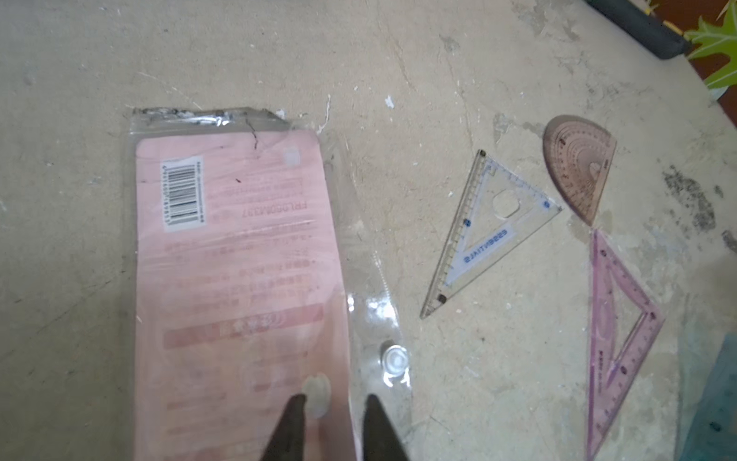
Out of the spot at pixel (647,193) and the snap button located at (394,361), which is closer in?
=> the snap button located at (394,361)
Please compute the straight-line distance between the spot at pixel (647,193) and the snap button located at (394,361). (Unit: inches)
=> 10.1 inches
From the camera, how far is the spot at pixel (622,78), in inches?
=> 13.0 inches
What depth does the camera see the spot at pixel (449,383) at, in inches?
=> 6.0 inches
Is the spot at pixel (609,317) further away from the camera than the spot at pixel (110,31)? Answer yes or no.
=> yes
